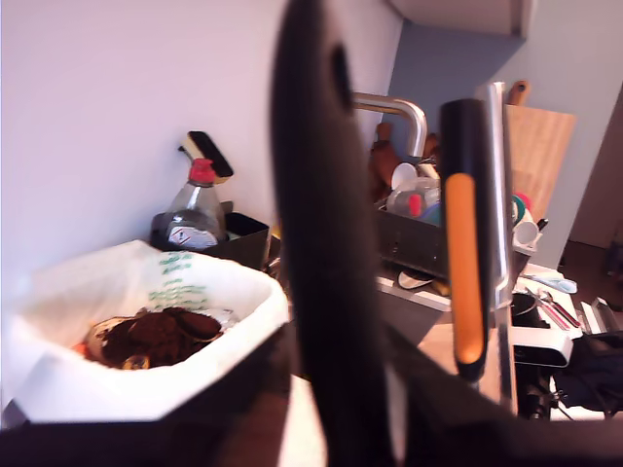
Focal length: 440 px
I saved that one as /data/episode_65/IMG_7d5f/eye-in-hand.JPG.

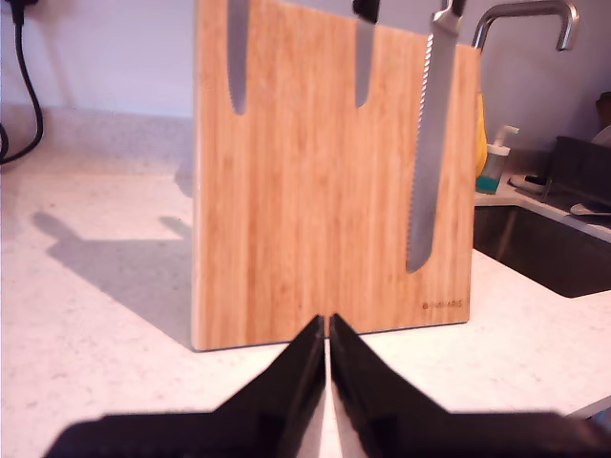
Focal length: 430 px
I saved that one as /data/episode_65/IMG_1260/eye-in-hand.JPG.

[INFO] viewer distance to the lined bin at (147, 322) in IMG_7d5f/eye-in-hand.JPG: 43.6 cm
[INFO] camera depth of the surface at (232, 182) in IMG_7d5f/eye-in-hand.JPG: 75.2 cm
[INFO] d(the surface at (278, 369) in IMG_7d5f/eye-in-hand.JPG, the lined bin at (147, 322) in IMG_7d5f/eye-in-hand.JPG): 36.6 cm
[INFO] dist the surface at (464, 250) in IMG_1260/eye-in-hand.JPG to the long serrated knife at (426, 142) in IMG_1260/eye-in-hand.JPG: 11.9 cm
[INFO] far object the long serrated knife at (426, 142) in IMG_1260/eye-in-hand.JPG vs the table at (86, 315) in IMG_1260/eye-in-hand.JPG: the long serrated knife
